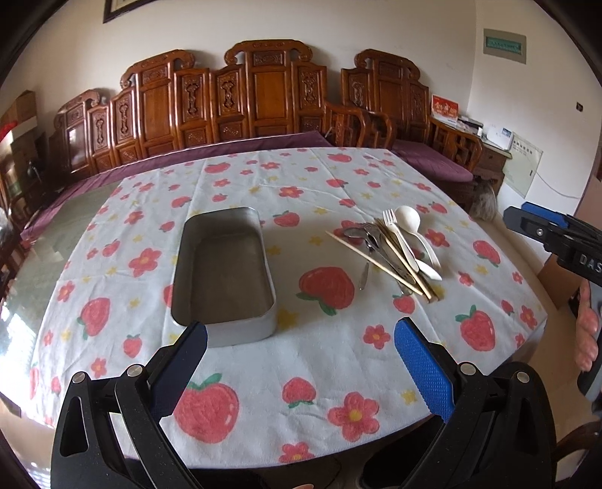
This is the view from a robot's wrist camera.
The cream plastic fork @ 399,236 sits 39.4 cm from the camera.
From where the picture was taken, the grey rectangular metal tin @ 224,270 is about 33.6 cm away.
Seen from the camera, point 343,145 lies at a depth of 104.5 cm.
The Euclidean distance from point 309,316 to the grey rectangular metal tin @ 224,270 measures 14.7 cm.
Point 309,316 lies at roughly 28.8 cm from the camera.
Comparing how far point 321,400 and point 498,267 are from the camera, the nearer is point 321,400.
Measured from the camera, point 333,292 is 31.5 cm away.
